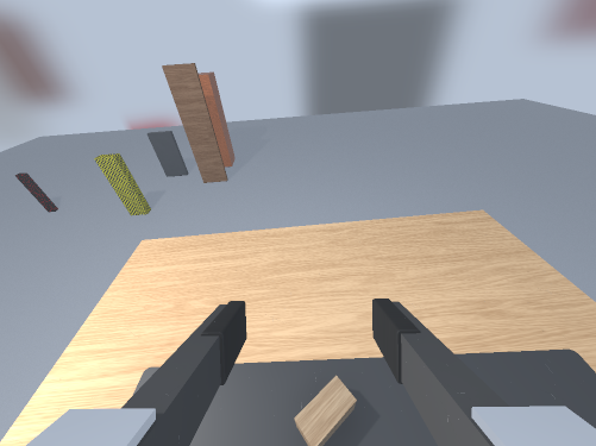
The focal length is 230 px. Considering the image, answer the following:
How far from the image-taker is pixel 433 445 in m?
0.248

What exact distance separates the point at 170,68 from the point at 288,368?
2.210 m

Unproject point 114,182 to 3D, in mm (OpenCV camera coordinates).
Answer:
(-1403, -307, 1769)

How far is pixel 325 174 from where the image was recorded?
2.348 meters

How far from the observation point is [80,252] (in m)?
1.630

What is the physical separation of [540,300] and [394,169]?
7.083 feet

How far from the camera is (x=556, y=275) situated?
40.8cm

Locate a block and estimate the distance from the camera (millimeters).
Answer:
(325, 414), 246 millimeters

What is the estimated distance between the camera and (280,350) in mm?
339

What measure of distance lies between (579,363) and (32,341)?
6.282 feet

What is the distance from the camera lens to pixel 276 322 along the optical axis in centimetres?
37.3

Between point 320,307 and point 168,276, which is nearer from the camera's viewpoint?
point 320,307

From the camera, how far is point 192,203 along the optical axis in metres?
2.053

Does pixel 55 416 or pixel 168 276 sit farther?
pixel 168 276

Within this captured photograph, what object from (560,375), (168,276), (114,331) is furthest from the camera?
(168,276)

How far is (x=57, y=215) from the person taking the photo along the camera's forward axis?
6.684 feet

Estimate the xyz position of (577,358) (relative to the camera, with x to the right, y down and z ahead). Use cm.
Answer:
(38.0, 18.5, 30.3)

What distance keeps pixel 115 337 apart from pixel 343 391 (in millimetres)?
365
